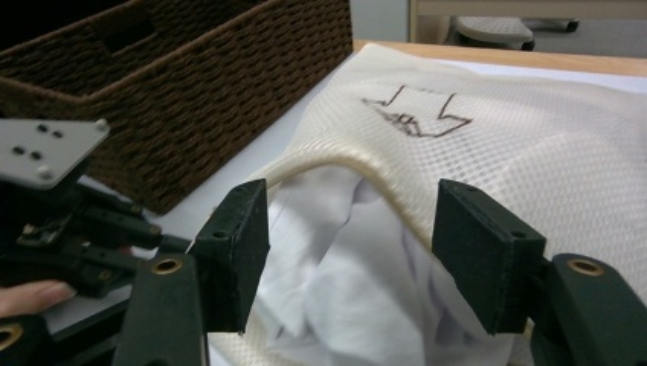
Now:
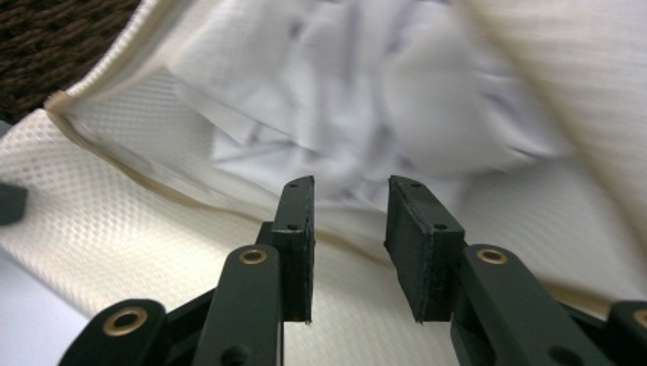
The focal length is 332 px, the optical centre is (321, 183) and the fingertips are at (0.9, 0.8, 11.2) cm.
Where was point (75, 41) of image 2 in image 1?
[191, 150]
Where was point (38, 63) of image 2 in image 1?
[169, 166]
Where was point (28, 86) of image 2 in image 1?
[161, 182]
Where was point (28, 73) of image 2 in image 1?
[161, 174]
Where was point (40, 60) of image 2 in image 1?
[170, 164]
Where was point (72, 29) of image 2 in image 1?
[191, 142]
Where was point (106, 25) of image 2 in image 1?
[215, 143]
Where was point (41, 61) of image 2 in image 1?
[171, 165]
